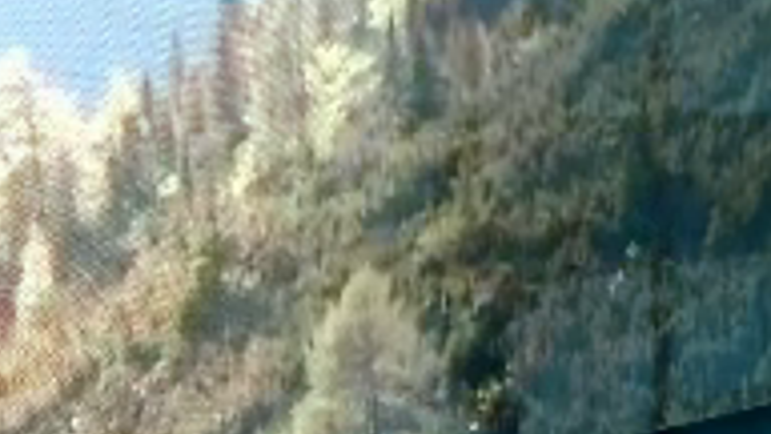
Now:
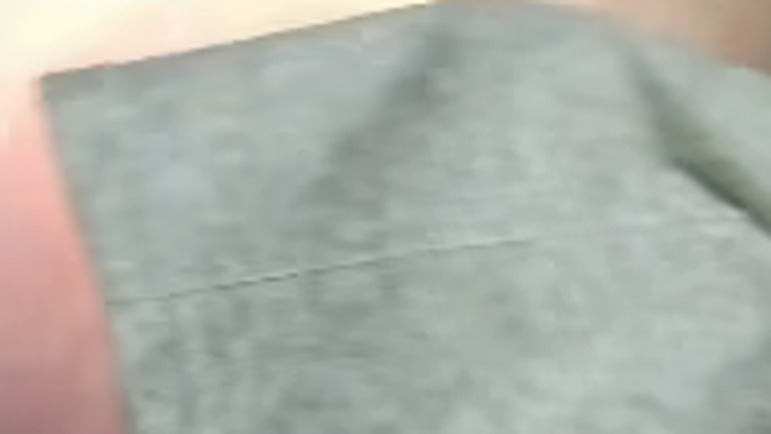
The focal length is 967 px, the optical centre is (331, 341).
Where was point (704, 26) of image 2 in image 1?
out of view
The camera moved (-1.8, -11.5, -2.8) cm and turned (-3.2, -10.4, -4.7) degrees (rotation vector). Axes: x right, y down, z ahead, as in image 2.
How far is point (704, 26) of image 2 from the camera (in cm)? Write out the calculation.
Match in image 1: out of view, so can't triangulate
Estimated depth ≈ 30.5 cm
